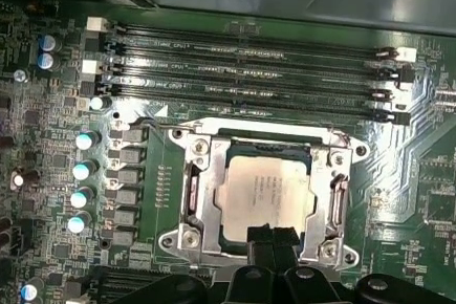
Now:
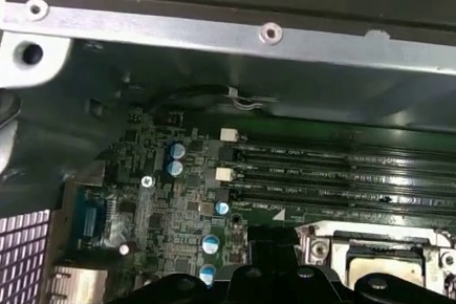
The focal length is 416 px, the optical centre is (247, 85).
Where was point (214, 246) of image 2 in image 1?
[88, 141]
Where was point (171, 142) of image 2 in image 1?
[45, 34]
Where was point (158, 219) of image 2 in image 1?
[35, 115]
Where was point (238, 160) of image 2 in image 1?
[117, 54]
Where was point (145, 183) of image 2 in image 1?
[18, 78]
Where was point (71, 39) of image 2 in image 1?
out of view
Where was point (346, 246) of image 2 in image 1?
[227, 143]
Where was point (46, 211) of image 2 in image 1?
out of view
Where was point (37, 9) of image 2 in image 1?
out of view
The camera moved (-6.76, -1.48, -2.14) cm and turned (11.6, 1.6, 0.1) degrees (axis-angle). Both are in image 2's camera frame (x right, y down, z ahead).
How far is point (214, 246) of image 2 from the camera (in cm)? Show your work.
In image 1: (88, 141)
Lens distortion: small
Without the rotation = (88, 141) rotated by (-11.6, -1.6, -0.1) degrees = (66, 232)
Disparity in x = 66 - 214 = -148 px
Pixels from centre = 66 - 247 = -181 px
Depth = (focal length × move right - pixels from centre × move ahead) / disparity = (416 × (-6.76) - (-181) × (-2.14)) / (-148) = (-2812.16 - 387.34) / (-148) = -3199.5 / (-148) = 21.6 cm
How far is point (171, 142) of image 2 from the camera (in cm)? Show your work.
In image 1: (45, 34)
Lens distortion: small
Without the rotation = (45, 34) rotated by (-11.6, -1.6, -0.1) degrees = (31, 119)
Disparity in x = 31 - 171 = -140 px
Pixels from centre = 31 - 247 = -216 px
Depth = (focal length × move right - pixels from centre × move ahead) / disparity = (416 × (-6.76) - (-216) × (-2.14)) / (-140) = (-2812.16 - 462.24) / (-140) = -3274.4 / (-140) = 23.4 cm
